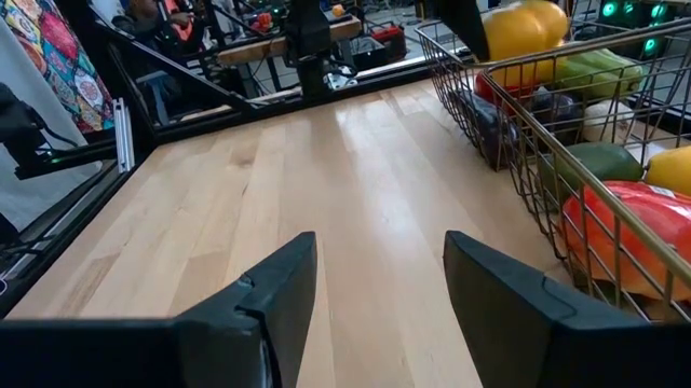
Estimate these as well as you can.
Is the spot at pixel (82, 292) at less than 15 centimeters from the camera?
no

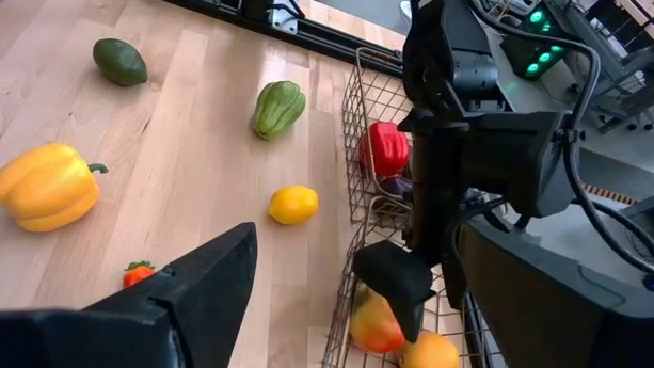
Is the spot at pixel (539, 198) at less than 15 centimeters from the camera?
no

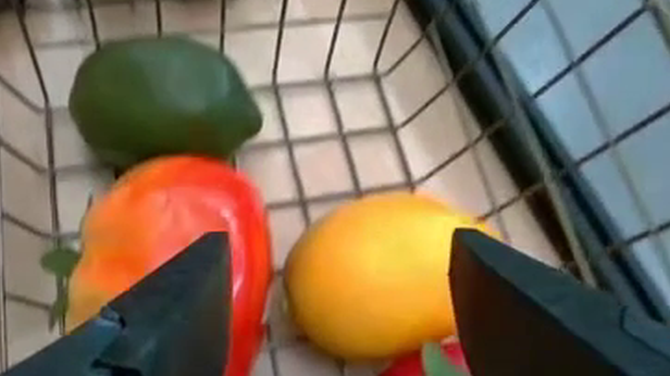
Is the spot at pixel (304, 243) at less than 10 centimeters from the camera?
no

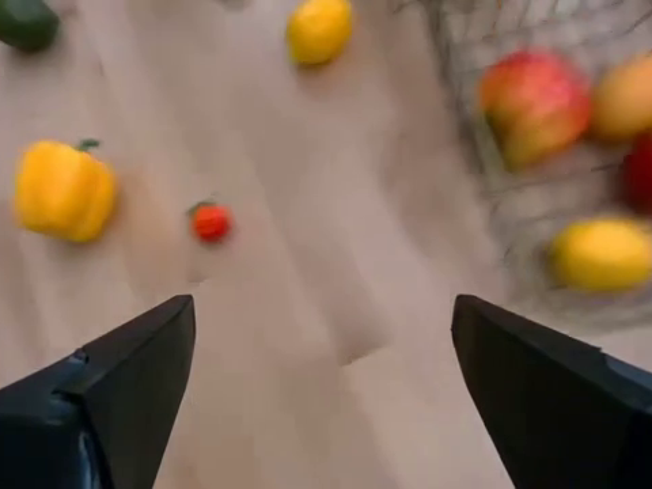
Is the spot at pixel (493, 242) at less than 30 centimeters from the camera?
no

